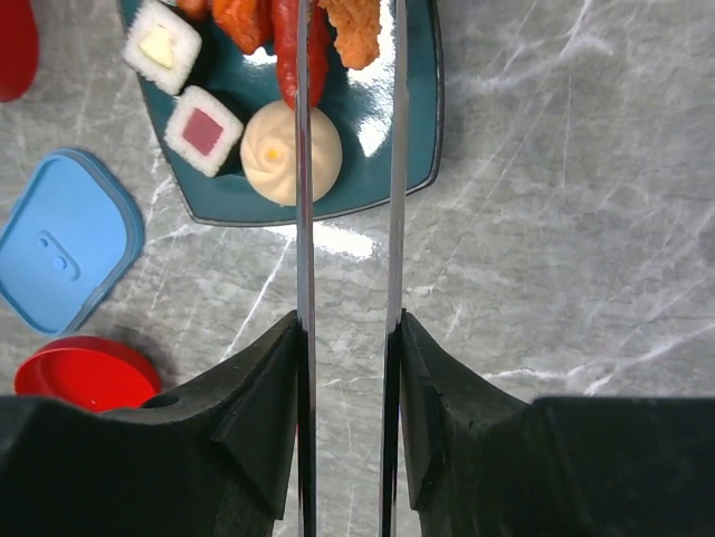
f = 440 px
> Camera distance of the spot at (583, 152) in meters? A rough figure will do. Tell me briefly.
Measured from the camera, the spot at (583, 152) is 0.23 m away.
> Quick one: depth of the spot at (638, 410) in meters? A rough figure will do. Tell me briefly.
The spot at (638, 410) appears at a camera distance of 0.03 m.
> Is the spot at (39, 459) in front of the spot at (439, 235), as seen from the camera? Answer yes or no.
yes
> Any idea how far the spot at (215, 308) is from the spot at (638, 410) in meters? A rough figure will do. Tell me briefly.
The real-world distance between the spot at (215, 308) and the spot at (638, 410) is approximately 0.34 m.
